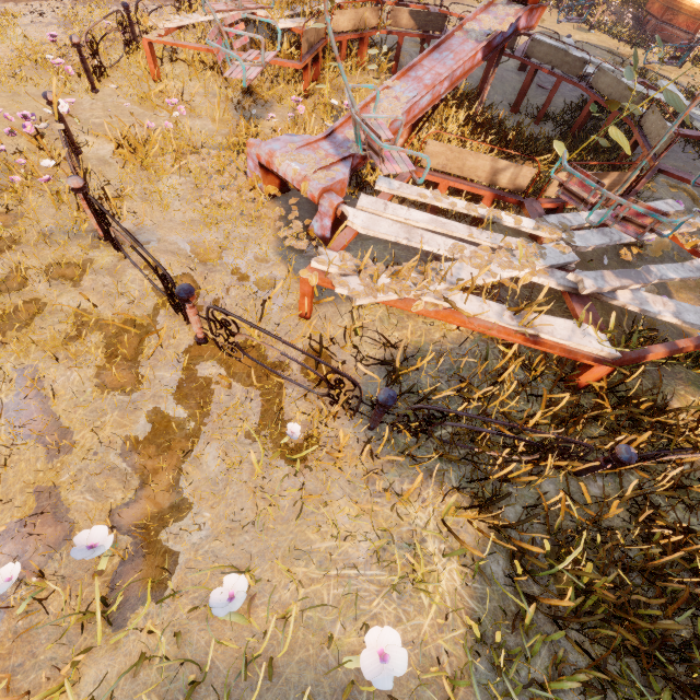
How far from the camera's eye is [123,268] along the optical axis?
4.05 metres

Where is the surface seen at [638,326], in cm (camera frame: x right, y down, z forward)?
(364, -30, 443)

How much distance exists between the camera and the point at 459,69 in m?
5.32

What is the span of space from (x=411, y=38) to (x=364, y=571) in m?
14.4

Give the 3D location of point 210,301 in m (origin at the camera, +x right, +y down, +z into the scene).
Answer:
(-1.60, -0.56, 4.02)

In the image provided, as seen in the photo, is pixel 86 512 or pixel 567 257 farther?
pixel 567 257

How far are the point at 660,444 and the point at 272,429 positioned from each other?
361 centimetres

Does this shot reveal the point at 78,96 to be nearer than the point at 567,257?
No

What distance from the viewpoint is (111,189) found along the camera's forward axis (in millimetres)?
4789

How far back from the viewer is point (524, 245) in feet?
13.7

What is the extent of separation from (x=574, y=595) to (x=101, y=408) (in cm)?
410

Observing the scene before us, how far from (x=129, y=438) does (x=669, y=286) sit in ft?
28.3

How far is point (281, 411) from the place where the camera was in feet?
10.8

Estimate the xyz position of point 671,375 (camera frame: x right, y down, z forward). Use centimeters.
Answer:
(378, 30, 412)

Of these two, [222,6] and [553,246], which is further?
[222,6]

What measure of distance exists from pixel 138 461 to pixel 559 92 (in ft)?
45.9

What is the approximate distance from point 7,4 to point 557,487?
14579 millimetres

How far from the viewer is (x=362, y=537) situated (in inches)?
109

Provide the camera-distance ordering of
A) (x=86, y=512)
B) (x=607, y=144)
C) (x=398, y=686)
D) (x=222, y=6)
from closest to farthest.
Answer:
(x=398, y=686) → (x=86, y=512) → (x=607, y=144) → (x=222, y=6)

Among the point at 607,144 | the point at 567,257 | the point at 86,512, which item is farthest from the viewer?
the point at 607,144

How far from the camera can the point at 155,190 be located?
471cm

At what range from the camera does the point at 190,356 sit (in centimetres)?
360

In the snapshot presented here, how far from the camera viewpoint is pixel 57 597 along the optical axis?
2.44 meters
